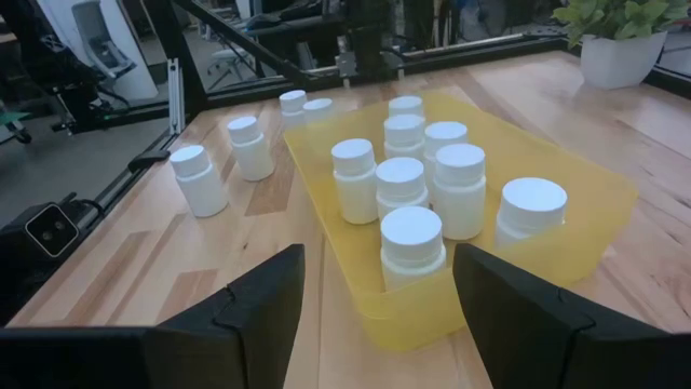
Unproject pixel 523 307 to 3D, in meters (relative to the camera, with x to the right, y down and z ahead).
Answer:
(0.035, 0.022, 0.070)

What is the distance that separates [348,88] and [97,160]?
0.476 m

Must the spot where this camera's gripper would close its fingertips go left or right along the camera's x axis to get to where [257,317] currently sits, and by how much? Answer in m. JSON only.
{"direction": "left", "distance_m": 0.027}

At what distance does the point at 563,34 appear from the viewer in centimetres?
68.8

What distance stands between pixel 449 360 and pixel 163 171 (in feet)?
1.524

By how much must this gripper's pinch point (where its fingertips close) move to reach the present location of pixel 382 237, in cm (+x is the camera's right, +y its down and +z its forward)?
(1.0, 0.6, 9.8)

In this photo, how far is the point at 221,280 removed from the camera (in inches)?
11.76

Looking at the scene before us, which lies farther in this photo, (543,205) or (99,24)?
(99,24)

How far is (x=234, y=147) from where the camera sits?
1.357ft

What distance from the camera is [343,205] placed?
1.067ft

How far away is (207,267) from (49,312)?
13.8cm

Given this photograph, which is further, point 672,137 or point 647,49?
point 647,49

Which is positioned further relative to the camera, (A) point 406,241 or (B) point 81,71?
(B) point 81,71

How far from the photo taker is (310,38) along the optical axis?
1220mm

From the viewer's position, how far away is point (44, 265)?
1.126ft

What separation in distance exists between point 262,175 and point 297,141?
3.39 inches

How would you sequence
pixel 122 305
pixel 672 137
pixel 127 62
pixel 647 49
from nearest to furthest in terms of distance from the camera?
1. pixel 122 305
2. pixel 672 137
3. pixel 647 49
4. pixel 127 62

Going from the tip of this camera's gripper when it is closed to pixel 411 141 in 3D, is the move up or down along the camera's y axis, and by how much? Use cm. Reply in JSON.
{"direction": "up", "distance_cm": 7.1}

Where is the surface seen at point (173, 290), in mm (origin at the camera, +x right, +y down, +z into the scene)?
(-150, 80, 299)

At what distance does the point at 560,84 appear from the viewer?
53.1 centimetres

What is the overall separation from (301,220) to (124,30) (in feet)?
14.759

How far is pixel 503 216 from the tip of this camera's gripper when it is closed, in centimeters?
14.0

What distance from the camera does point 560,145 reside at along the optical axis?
0.388 meters

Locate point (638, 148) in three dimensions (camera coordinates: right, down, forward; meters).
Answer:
(0.301, -0.050, 0.358)

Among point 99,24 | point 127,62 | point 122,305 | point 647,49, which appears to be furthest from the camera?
point 127,62

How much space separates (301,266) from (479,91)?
0.550 meters

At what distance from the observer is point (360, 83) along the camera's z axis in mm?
704
